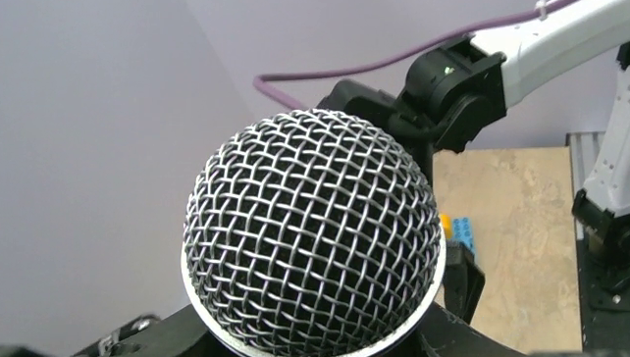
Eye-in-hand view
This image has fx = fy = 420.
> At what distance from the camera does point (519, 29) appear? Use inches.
13.8
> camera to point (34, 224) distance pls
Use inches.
26.1
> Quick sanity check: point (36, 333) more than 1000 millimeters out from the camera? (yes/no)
no
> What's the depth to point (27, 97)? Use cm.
66.5
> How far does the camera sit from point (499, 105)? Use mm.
357
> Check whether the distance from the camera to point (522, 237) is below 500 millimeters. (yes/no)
no
